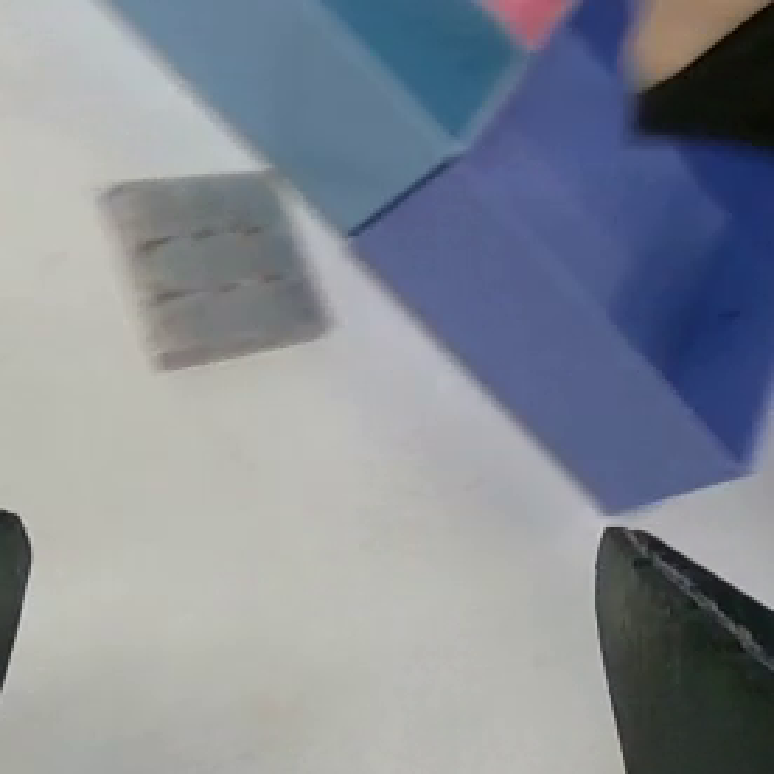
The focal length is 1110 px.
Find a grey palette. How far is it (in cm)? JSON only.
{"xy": [225, 290], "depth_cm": 38.8}
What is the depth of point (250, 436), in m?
0.388
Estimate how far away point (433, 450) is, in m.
0.434
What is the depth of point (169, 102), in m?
0.411
